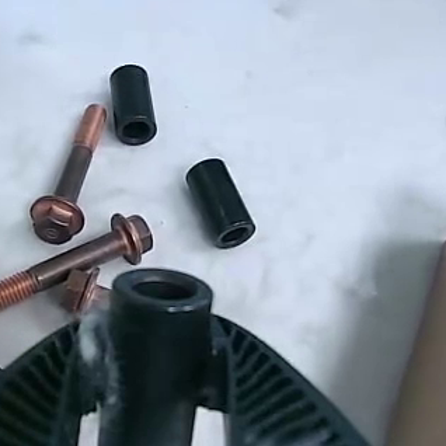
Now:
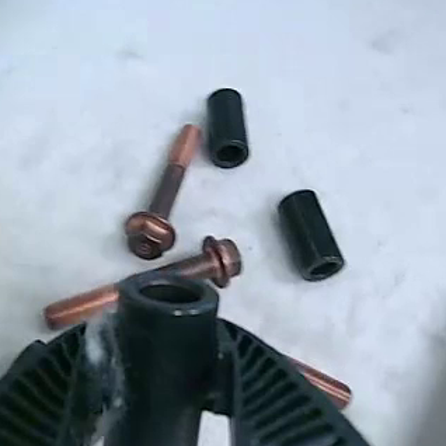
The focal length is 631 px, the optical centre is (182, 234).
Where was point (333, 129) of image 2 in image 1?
[239, 98]
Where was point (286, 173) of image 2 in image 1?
[195, 144]
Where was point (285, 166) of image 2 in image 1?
[192, 137]
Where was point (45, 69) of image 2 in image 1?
out of view
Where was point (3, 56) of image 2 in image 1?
out of view
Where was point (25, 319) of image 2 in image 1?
out of view
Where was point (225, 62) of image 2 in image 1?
[127, 39]
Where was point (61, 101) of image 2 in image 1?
out of view
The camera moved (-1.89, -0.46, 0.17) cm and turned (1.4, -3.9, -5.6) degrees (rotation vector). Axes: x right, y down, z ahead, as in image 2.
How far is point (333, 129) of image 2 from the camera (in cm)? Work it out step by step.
Match in image 1: (239, 98)
Lens distortion: small
Without the rotation = (239, 98) rotated by (-1.4, 3.9, 5.6) degrees = (295, 121)
Parallax in x = 295 − 333 = -38 px
Pixels from centre = 295 − 182 = 113 px
Depth = (focal length × move right − pixels from centre × move ahead) / parallax = (631 × (-1.89) − 113 × 0.17) / (-38) = (-1192.59 − 19.21) / (-38) = -1211.8 / (-38) = 31.9 cm
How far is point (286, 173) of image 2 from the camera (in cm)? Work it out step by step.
Match in image 1: (195, 144)
Lens distortion: small
Without the rotation = (195, 144) rotated by (-1.4, 3.9, 5.6) degrees = (246, 163)
Parallax in x = 246 − 286 = -40 px
Pixels from centre = 246 − 182 = 64 px
Depth = (focal length × move right − pixels from centre × move ahead) / parallax = (631 × (-1.89) − 64 × 0.17) / (-40) = (-1192.59 − 10.88) / (-40) = -1203.47 / (-40) = 30.1 cm
